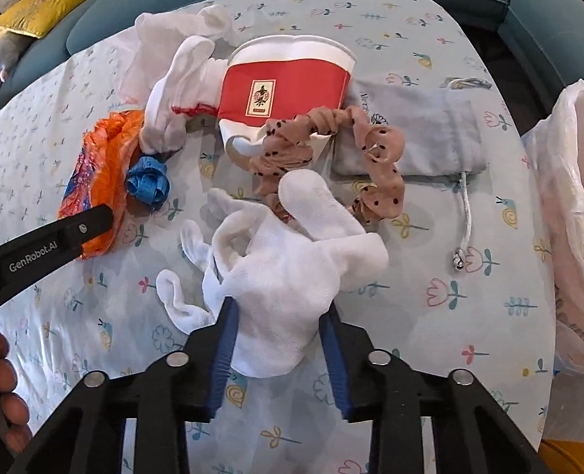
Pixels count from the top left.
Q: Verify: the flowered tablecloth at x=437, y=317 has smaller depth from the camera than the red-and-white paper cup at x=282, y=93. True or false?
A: true
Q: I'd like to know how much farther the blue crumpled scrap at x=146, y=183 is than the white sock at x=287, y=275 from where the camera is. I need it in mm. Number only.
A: 56
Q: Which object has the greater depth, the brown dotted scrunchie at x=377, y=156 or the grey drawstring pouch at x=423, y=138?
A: grey drawstring pouch
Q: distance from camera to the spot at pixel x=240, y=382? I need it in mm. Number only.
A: 135
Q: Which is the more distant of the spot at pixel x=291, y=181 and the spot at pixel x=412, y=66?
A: spot at pixel x=412, y=66
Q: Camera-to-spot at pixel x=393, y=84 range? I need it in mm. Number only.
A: 178
